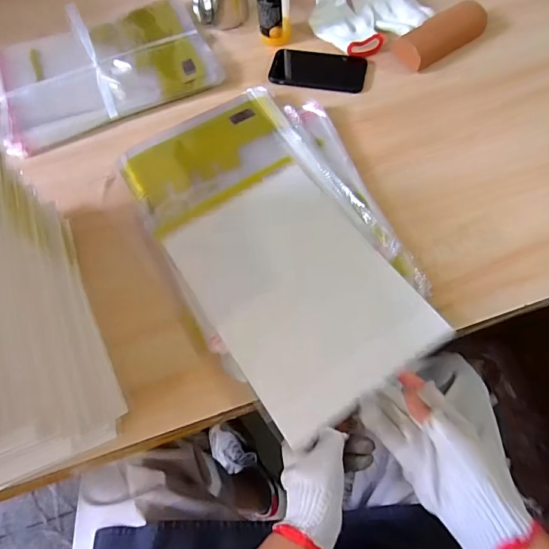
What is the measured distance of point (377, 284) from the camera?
49.9 cm

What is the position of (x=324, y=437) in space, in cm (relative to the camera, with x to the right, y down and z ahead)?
(5.0, 16.2, 44.2)

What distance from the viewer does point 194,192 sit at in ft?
1.91

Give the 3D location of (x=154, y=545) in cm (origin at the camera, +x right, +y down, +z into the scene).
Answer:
(-12.9, 29.0, 48.3)

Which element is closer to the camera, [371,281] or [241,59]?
[371,281]

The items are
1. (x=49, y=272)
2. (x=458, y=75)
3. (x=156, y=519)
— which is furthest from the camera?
(x=458, y=75)

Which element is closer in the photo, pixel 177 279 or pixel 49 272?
pixel 49 272

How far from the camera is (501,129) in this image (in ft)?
1.95

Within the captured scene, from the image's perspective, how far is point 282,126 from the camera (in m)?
0.61

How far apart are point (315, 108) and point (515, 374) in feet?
3.17

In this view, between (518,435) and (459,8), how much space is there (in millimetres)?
1009

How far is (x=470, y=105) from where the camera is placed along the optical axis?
0.62 m

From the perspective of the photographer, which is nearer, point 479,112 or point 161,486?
point 161,486

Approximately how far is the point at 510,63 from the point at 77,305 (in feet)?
2.30

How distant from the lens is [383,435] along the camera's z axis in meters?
0.42

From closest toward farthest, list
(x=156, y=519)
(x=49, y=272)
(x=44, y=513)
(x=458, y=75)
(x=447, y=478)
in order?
(x=447, y=478)
(x=49, y=272)
(x=156, y=519)
(x=458, y=75)
(x=44, y=513)

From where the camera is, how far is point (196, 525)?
0.50m

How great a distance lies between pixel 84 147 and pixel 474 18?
630 millimetres

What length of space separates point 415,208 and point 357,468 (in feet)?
1.06

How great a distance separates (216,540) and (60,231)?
1.330 feet

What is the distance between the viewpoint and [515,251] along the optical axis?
0.53 meters

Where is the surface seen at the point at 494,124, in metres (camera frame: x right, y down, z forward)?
(0.309, -0.211, 0.600)

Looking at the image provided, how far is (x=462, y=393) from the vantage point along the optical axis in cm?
58.8
